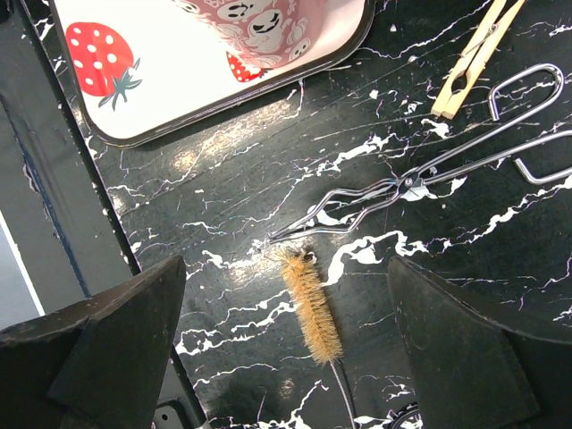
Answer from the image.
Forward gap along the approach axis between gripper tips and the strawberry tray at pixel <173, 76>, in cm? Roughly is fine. 21 cm or so.
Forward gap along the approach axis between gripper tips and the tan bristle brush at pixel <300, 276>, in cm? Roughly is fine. 6 cm or so.
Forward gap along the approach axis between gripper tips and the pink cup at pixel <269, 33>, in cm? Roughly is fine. 15 cm or so.
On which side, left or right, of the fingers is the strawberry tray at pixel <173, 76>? Left.
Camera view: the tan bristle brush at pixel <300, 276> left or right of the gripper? Should be right.
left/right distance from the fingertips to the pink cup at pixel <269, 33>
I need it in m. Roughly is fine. Roughly 0.01 m to the left for the pink cup at pixel <269, 33>.
